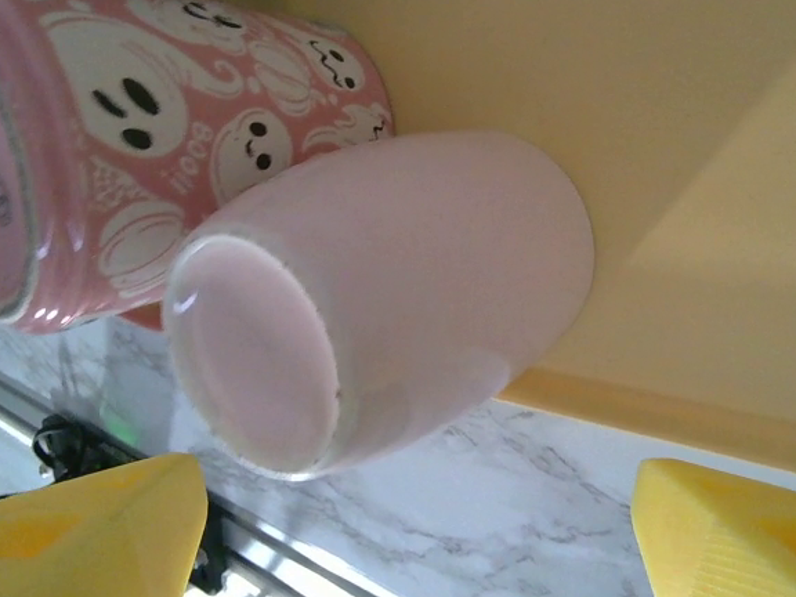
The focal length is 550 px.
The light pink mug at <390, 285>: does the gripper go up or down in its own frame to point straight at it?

up

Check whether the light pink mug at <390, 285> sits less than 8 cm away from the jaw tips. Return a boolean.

true

